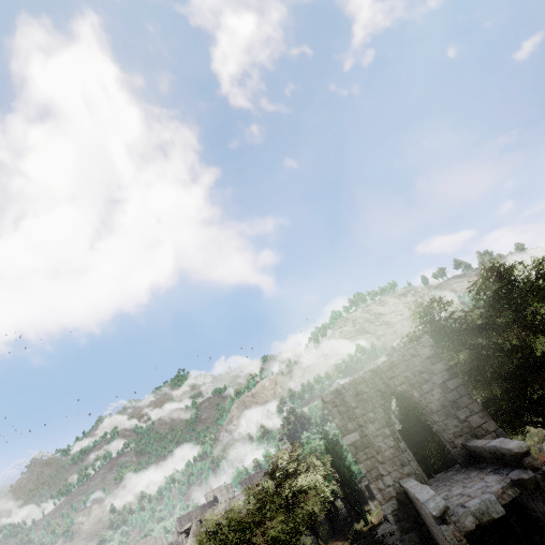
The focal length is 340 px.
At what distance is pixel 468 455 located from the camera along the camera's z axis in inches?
579

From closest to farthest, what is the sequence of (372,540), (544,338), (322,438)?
1. (544,338)
2. (372,540)
3. (322,438)

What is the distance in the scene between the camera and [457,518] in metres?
9.41

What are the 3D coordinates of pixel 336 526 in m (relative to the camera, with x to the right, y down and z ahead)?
(6.66, 26.87, 35.48)

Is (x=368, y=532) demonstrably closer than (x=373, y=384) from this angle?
No

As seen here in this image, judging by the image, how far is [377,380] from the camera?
16706 millimetres

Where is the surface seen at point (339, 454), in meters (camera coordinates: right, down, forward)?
(6.12, 16.91, 31.38)

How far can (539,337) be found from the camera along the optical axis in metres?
14.5

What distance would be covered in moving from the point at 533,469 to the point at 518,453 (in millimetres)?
551

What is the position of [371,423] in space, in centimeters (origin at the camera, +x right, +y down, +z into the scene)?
(456, 706, 1591)

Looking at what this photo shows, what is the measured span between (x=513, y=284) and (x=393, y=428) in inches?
361

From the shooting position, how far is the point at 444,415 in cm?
1553

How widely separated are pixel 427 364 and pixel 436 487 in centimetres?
516

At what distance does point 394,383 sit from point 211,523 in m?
10.3

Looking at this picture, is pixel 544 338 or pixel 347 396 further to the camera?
pixel 347 396

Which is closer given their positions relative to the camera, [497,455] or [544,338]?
[497,455]

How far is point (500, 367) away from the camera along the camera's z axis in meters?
16.2

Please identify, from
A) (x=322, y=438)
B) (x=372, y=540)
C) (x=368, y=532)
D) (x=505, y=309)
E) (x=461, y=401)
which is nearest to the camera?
(x=461, y=401)

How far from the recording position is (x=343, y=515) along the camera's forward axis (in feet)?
137

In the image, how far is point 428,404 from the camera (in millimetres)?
15830

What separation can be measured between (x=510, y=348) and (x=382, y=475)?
7.60m

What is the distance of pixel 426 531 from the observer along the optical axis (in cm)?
1380

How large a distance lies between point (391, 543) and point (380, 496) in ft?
40.9
